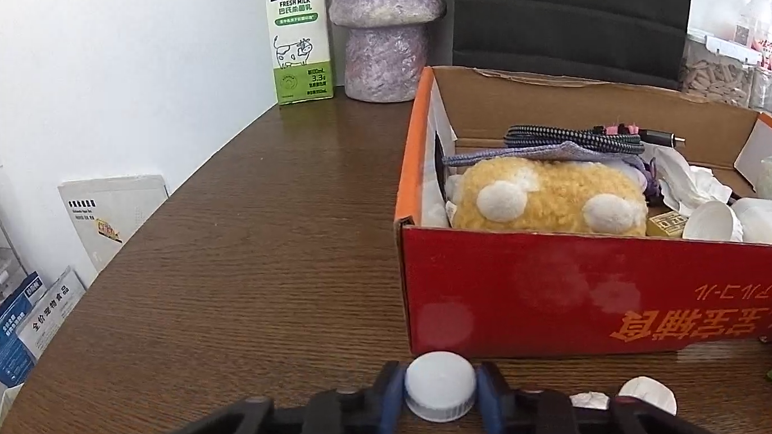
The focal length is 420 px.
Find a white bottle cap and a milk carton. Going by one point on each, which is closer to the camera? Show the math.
White bottle cap: at (441, 385), depth ~ 14.7 cm
Milk carton: at (296, 12), depth ~ 39.7 cm
Compare the depths: 14.7 < 39.7
Answer: white bottle cap
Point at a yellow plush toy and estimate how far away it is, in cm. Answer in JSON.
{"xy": [549, 203], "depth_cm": 18.7}
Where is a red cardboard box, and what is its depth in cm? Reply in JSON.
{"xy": [642, 298], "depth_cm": 15.1}
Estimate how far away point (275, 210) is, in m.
0.277
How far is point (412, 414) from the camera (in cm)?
16.0
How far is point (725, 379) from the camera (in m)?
0.166
